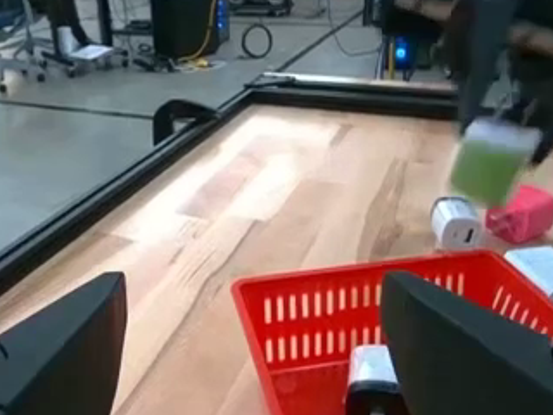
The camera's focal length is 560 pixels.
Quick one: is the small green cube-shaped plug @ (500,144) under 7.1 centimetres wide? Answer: yes
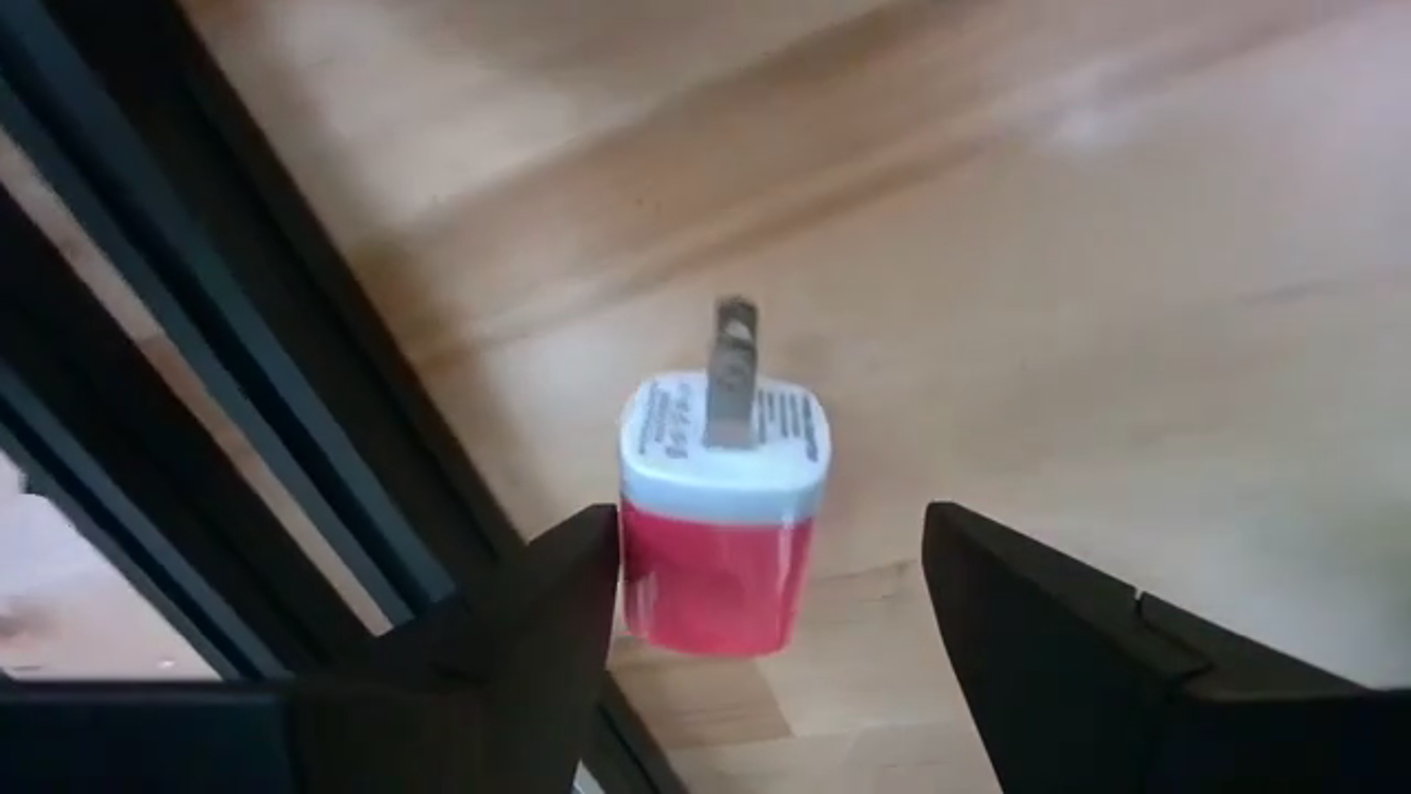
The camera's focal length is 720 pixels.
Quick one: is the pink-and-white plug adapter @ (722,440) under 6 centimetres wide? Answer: yes
